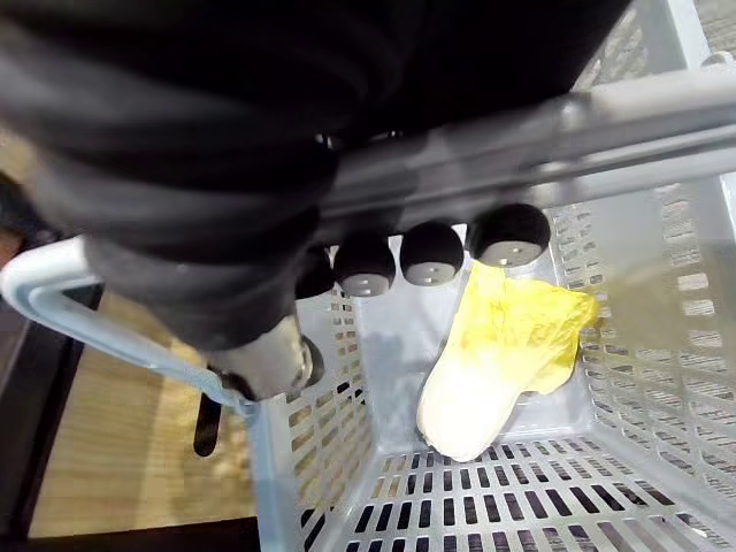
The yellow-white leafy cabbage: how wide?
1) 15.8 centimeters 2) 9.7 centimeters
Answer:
2)
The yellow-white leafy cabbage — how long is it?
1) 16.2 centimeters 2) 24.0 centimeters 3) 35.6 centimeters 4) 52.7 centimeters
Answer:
1)
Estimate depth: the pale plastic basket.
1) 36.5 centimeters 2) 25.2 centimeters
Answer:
2)
